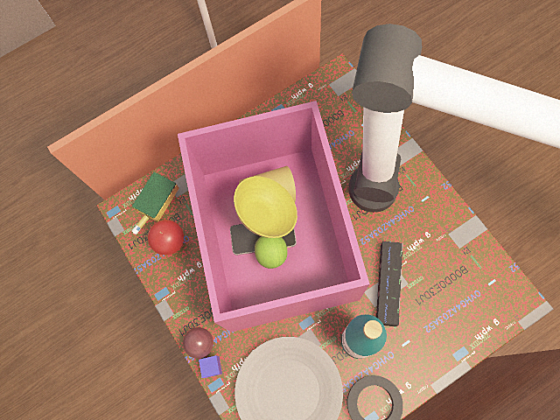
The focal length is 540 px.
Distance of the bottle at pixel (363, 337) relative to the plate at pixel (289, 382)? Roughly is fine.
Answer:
around 30 cm
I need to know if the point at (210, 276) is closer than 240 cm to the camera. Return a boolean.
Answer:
true
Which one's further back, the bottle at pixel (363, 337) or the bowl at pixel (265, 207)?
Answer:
the bowl
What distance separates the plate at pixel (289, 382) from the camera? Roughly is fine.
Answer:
around 118 cm
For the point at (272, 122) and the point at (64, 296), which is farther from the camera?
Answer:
the point at (64, 296)
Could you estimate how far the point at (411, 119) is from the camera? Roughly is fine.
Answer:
around 222 cm
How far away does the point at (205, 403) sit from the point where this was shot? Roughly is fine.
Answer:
around 193 cm
